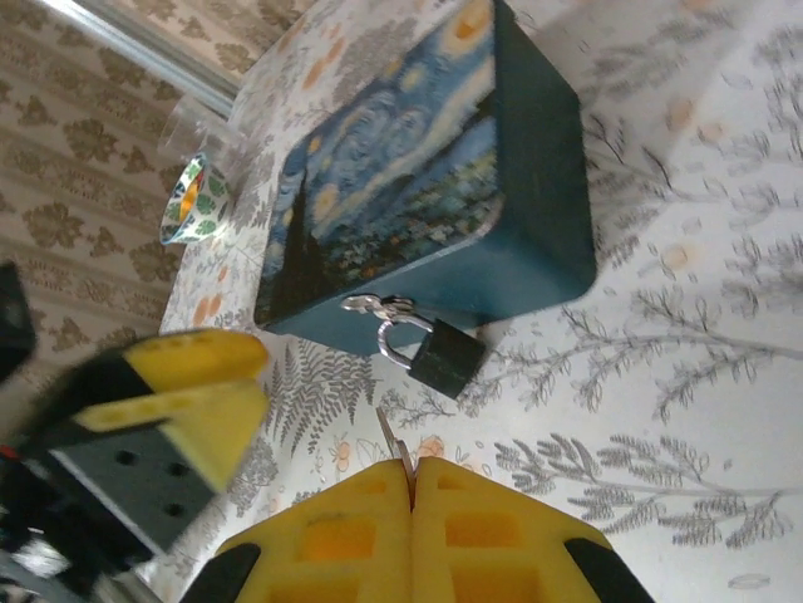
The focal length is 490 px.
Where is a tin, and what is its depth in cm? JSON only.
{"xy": [414, 189], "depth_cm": 20.6}
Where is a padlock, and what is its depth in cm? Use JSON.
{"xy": [442, 358], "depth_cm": 23.6}
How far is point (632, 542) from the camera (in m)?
0.170
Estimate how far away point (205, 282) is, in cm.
60.3
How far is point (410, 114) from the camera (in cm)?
22.7
